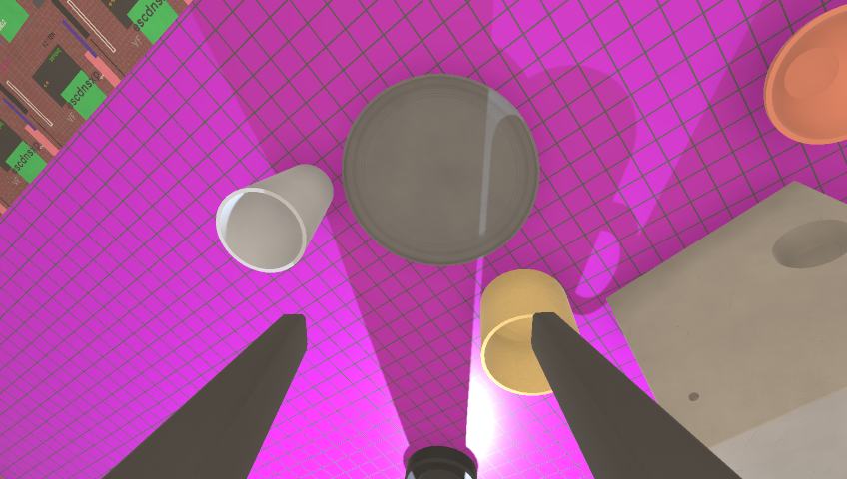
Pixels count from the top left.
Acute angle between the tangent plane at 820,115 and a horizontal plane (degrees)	44
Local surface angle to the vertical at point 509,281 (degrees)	0
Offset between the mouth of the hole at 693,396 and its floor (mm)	5
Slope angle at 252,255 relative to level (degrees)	84
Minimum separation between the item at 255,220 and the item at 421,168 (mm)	13
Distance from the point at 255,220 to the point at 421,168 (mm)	146
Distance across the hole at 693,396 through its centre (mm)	7
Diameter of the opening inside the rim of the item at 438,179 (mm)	168
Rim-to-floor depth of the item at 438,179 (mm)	10
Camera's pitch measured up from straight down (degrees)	26
